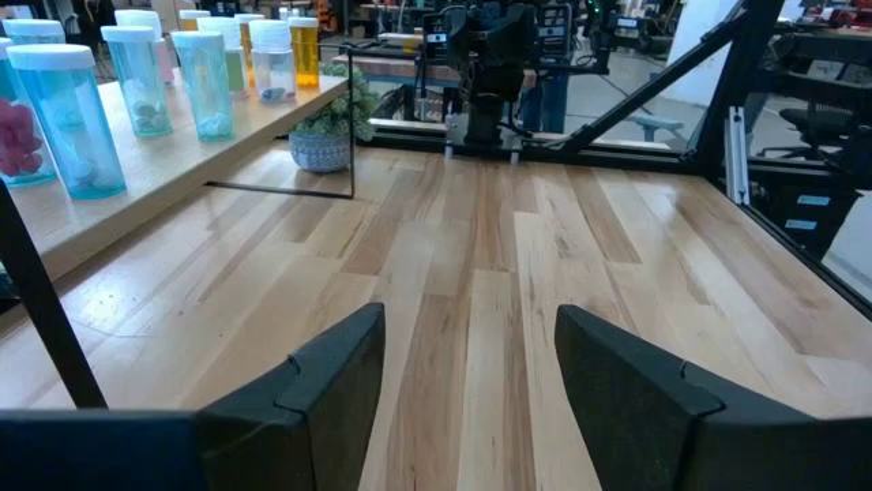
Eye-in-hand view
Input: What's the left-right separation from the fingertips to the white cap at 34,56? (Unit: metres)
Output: 0.169 m to the left, approximately.
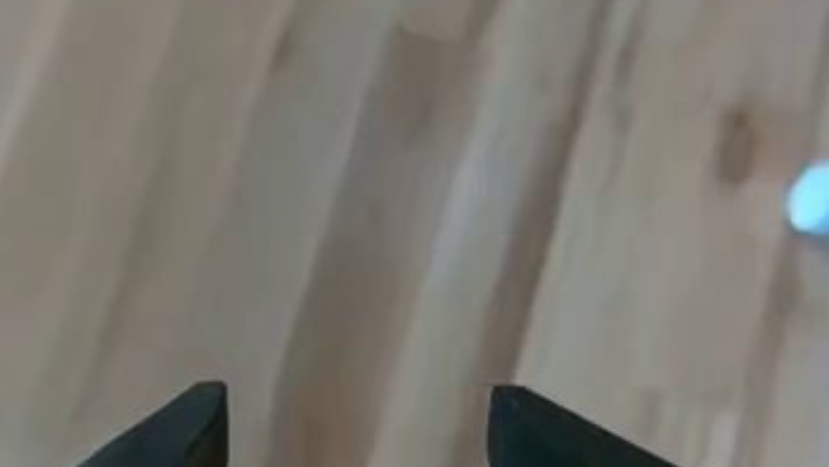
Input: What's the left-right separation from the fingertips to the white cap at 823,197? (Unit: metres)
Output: 0.189 m to the right, approximately.
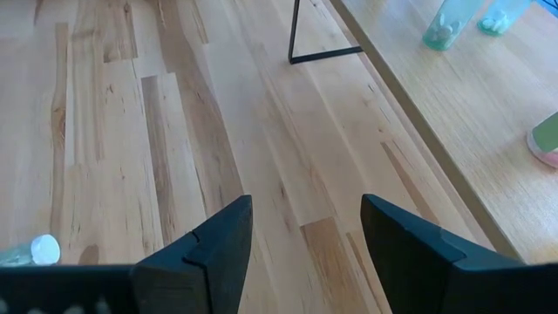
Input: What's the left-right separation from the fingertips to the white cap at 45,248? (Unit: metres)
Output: 0.218 m to the left, approximately.
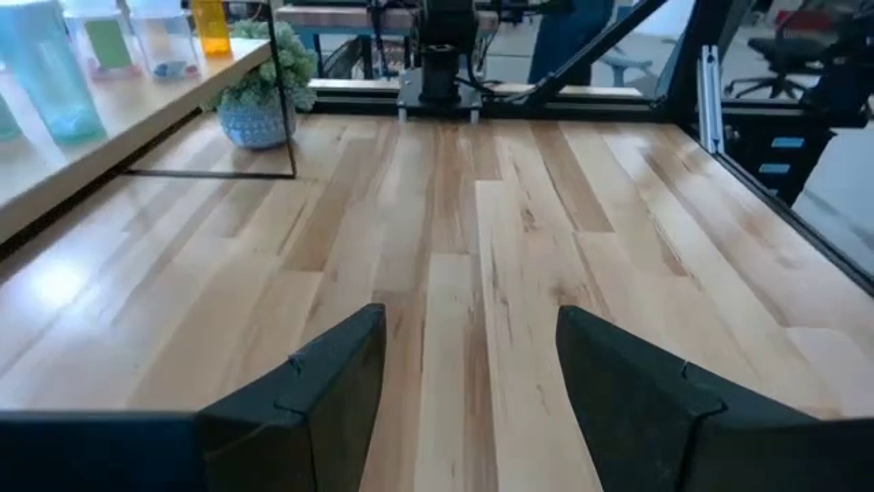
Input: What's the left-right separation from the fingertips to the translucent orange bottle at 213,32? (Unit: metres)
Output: 0.196 m to the left, approximately.
